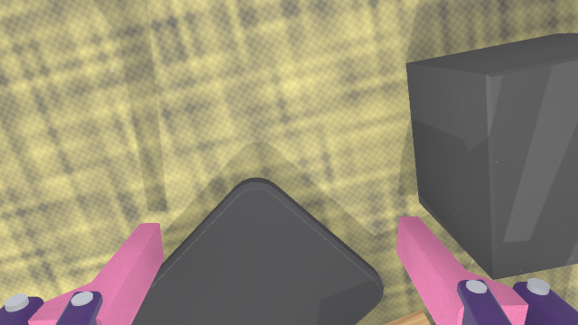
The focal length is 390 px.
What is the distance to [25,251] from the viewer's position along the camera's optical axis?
0.143 m

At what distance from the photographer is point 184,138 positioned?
0.133 metres

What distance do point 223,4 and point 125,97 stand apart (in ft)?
0.146

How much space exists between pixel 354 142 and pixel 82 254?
0.355 ft

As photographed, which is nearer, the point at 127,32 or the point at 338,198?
the point at 127,32

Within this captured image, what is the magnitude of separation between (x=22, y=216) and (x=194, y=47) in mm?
87

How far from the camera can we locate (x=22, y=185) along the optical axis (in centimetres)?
13.5

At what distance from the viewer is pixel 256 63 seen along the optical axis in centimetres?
12.7

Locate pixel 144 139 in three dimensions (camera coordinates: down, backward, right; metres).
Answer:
(-0.008, -0.133, -0.050)

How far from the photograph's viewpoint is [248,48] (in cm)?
12.6

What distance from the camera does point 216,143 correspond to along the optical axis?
0.134m

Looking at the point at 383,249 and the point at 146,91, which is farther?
the point at 383,249

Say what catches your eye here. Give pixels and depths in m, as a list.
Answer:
- cube (501,151): 0.086 m

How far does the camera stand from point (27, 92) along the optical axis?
0.126 metres

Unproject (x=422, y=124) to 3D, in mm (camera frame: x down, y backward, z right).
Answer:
(-12, -125, 43)

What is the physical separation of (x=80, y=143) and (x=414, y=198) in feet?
0.394

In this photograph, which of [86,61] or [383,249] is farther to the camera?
[383,249]

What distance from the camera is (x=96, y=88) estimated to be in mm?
127
